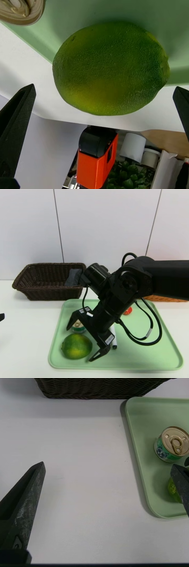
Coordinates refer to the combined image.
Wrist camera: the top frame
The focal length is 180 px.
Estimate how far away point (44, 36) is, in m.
0.17
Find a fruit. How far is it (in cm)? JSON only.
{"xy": [110, 67], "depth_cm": 9.8}
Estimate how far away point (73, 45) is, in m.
0.11
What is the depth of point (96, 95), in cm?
10.5
